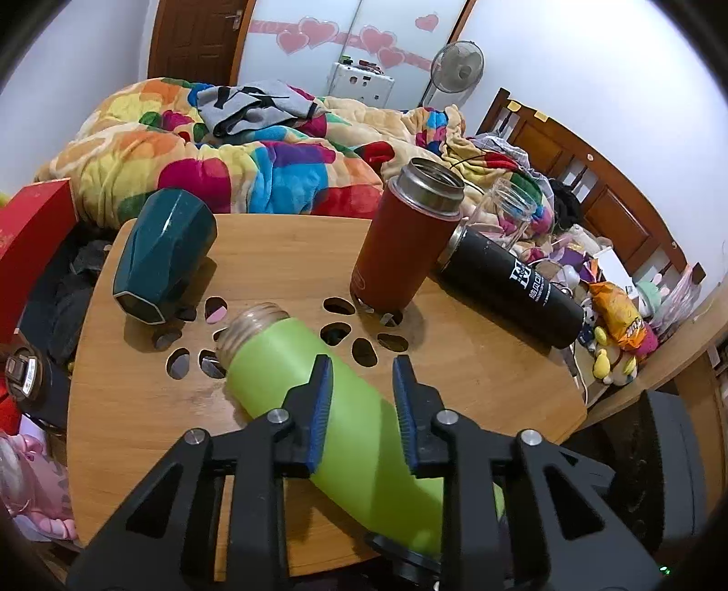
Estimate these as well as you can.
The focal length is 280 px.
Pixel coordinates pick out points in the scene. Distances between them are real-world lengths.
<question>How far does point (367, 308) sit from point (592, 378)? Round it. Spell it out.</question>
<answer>thirty-one inches</answer>
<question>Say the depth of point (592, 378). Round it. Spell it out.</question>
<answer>twenty-four inches</answer>
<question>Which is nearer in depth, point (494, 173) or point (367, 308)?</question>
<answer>point (367, 308)</answer>
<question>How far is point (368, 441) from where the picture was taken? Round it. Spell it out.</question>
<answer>five inches</answer>
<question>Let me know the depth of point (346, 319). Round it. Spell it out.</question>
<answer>nine inches</answer>
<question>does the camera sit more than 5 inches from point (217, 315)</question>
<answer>yes</answer>
